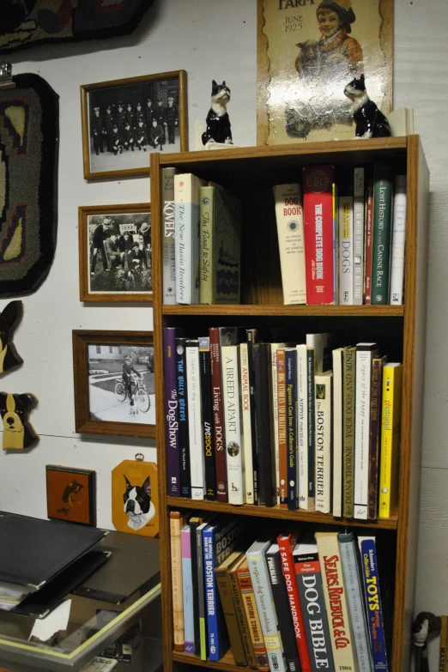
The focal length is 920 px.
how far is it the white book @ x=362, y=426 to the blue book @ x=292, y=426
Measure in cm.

12.4

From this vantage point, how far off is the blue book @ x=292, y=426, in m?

1.551

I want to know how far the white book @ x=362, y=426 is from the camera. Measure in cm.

149.6

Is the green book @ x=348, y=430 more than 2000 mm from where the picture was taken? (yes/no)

No

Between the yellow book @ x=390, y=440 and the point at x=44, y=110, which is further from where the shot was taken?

point at x=44, y=110

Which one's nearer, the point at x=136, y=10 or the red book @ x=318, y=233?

red book @ x=318, y=233

